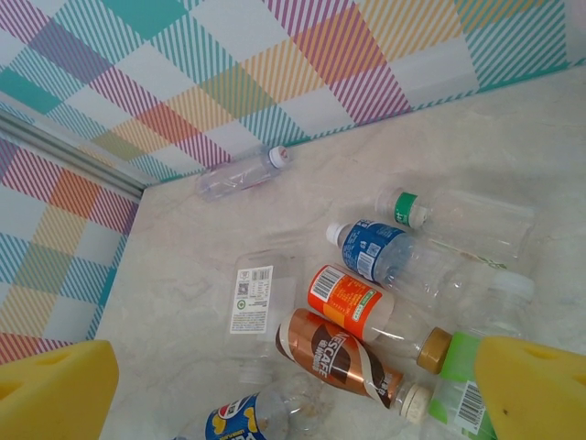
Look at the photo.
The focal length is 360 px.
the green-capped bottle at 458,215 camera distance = 38.3 cm.
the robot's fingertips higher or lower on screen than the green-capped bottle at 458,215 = Lower.
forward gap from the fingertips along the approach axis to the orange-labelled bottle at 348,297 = 23.0 cm.
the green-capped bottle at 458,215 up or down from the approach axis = Down.
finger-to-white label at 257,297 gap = 36.6 cm.
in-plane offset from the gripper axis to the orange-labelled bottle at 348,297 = 5.9 cm to the right; 16.1 cm down.
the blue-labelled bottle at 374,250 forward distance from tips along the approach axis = 25.0 cm.
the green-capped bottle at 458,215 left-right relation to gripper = Right.
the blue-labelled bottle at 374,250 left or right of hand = Right.
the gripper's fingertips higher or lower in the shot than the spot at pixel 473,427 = Higher.
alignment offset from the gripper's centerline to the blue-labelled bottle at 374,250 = 8.6 cm to the right; 11.7 cm down.
